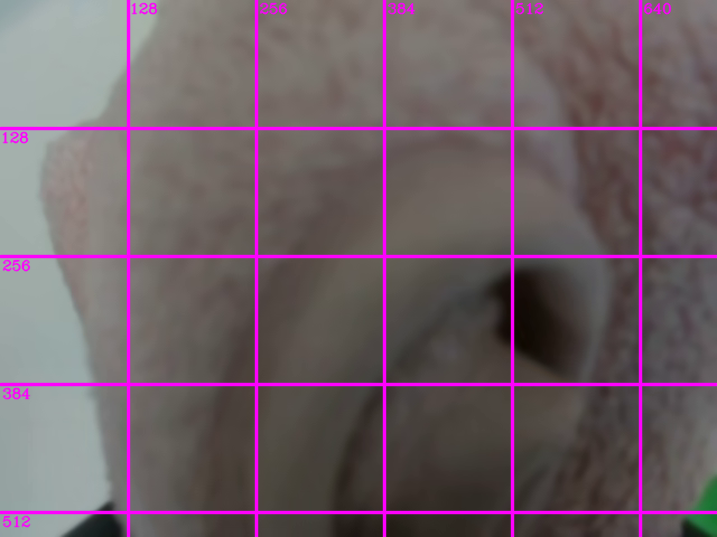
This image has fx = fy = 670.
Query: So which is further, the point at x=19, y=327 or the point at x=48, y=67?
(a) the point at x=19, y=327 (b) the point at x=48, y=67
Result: b
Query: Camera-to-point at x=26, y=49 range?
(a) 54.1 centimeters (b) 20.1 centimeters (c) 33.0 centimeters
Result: a
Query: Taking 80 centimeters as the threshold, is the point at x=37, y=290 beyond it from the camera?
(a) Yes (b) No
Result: b
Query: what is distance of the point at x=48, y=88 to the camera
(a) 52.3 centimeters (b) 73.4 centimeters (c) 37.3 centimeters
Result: a
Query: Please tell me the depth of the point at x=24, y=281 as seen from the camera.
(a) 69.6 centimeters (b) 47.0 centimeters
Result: b
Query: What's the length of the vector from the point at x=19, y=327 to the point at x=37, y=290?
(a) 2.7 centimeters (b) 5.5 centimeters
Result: a
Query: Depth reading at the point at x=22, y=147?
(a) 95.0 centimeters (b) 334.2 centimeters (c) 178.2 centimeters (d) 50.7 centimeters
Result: d
